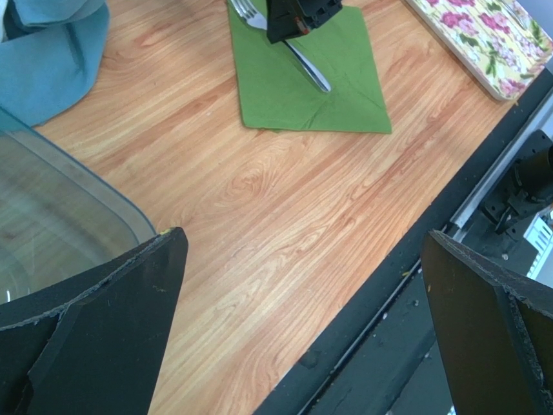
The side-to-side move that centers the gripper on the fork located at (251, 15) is 7 centimeters to the left.
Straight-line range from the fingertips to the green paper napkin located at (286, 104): 37 centimeters.
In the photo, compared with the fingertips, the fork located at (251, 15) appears higher.
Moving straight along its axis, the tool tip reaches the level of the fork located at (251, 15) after 42 centimeters.
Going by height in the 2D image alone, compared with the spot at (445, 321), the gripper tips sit higher.
